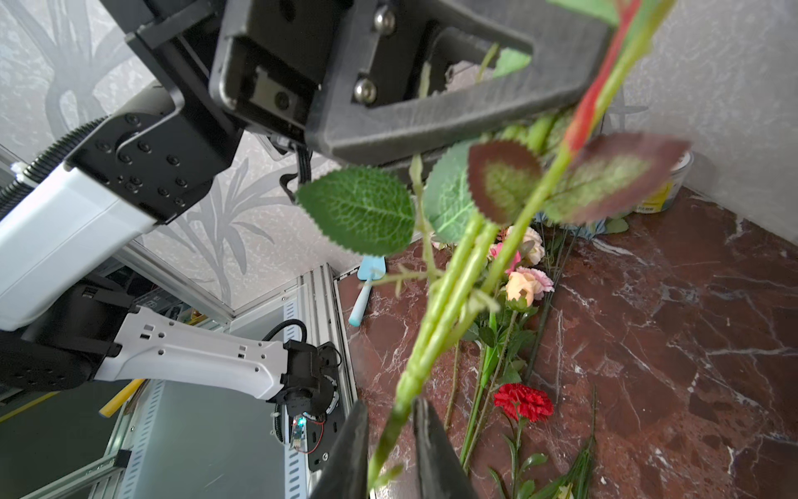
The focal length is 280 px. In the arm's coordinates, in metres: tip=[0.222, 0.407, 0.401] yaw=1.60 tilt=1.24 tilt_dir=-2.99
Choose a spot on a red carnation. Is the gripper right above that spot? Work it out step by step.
Red carnation: pixel (519, 399)
Going straight down, the gripper lands at: (391, 411)
Gap right in the picture ≈ 0.062 m
Gap up in the picture ≈ 0.095 m
Picture right, in the arm's axes = (cos(yaw), sin(yaw)) = (cos(1.60), sin(1.60)) = (-0.029, 1.000)
Picture up, in the arm's axes = (-sin(yaw), cos(yaw)) = (-1.000, -0.029)
Move = gap right · picture right + gap up · picture up = 0.062 · (-0.029, 1.000) + 0.095 · (-1.000, -0.029) = (-0.097, 0.059) m
Target = tip + move = (0.222, 0.407) + (-0.097, 0.059) = (0.125, 0.466) m
Distance to move = √((-0.097)² + 0.059²) = 0.114 m
Lined up (within 0.02 m)? 0.114 ≥ 0.02, so no
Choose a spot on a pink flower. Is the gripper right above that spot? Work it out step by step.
Pink flower: pixel (530, 283)
Going straight down, the gripper lands at: (391, 411)
Gap right in the picture ≈ 0.118 m
Gap up in the picture ≈ 0.233 m
Picture right, in the arm's axes = (cos(yaw), sin(yaw)) = (cos(1.60), sin(1.60)) = (-0.029, 1.000)
Picture up, in the arm's axes = (-sin(yaw), cos(yaw)) = (-1.000, -0.029)
Move = gap right · picture right + gap up · picture up = 0.118 · (-0.029, 1.000) + 0.233 · (-1.000, -0.029) = (-0.236, 0.111) m
Target = tip + move = (0.222, 0.407) + (-0.236, 0.111) = (-0.014, 0.518) m
Distance to move = √((-0.236)² + 0.111²) = 0.261 m
Lined up (within 0.02 m)? 0.261 ≥ 0.02, so no
